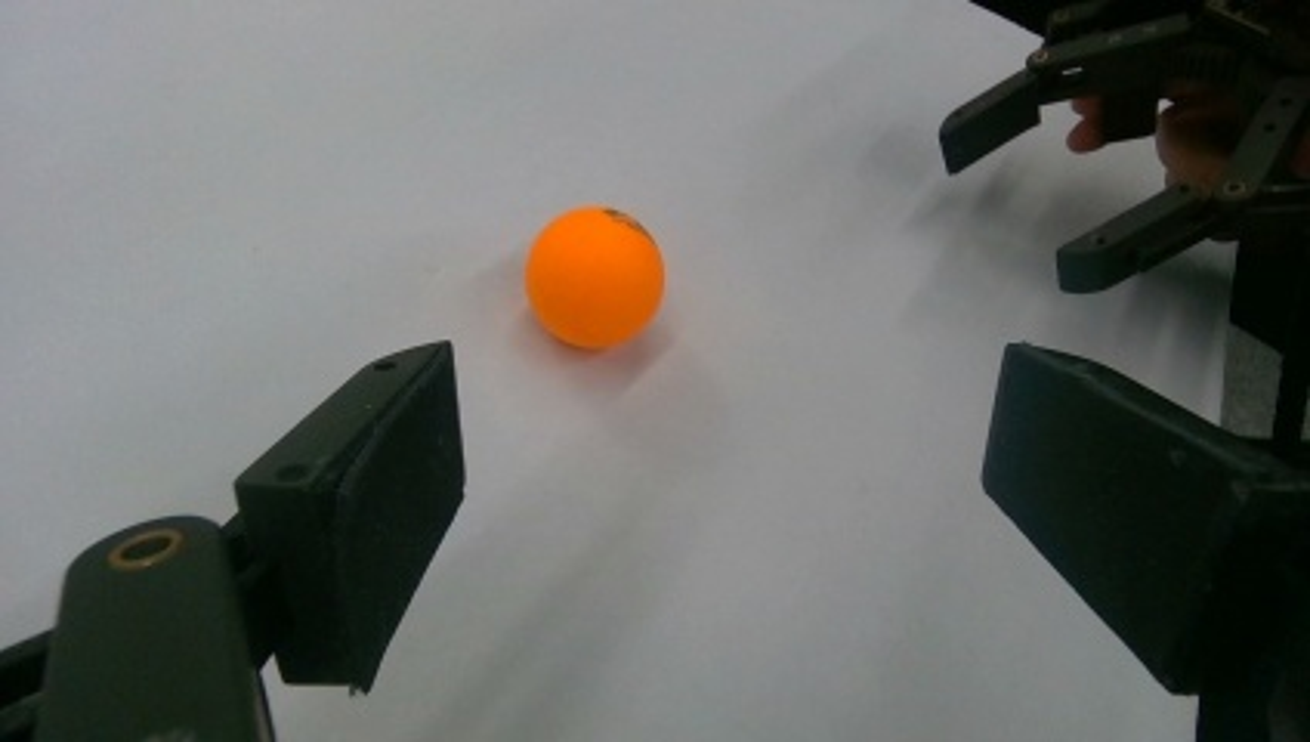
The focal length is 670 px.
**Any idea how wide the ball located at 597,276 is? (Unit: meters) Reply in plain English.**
Width-wise, the ball located at 597,276 comes in at 0.039 m.

